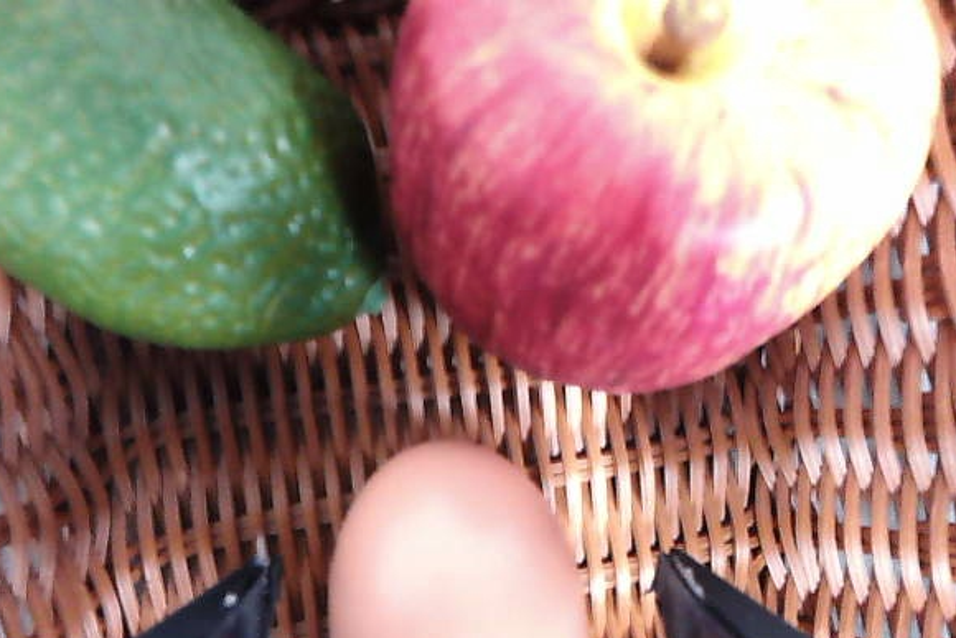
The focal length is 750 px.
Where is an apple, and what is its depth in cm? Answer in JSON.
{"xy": [637, 182], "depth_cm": 7.9}
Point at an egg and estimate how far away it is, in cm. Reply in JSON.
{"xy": [457, 605], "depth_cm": 11.3}
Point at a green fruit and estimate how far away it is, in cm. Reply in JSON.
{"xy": [142, 155], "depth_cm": 9.4}
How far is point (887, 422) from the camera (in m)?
0.128
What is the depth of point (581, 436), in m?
0.154
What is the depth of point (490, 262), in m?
0.090
